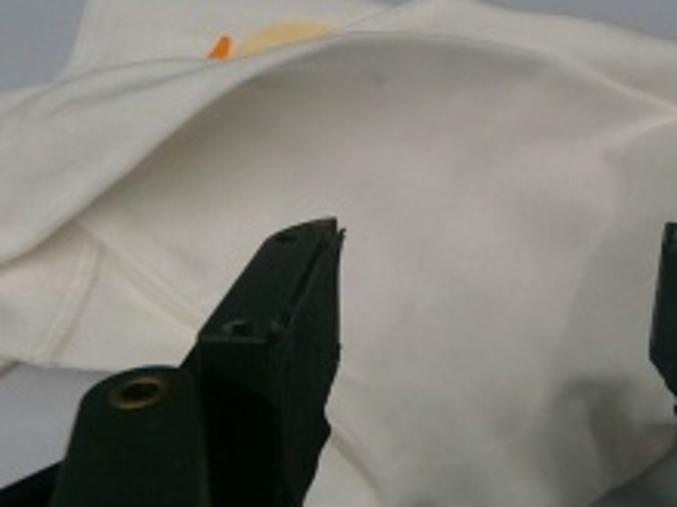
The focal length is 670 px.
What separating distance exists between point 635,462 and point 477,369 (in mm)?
43

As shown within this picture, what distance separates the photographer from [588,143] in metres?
0.17

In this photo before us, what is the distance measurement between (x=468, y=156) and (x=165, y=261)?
3.70 inches

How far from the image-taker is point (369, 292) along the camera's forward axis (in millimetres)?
187

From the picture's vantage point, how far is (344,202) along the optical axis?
0.20 meters

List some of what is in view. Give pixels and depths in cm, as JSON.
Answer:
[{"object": "cloth", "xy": [505, 313], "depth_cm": 17.6}]

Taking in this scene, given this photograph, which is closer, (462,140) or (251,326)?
(251,326)

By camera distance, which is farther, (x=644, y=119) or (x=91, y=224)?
(x=91, y=224)

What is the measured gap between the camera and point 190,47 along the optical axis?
22.7cm

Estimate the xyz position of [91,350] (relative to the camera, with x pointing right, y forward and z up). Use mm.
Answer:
(-66, 194, -26)

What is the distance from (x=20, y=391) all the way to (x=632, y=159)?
178 millimetres

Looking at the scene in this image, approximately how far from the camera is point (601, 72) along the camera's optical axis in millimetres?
167

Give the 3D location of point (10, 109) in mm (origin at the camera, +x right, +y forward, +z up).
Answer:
(-95, 211, 43)

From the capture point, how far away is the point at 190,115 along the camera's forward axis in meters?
0.18

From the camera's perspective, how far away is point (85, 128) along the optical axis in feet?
0.63

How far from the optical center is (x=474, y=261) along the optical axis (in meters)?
0.18
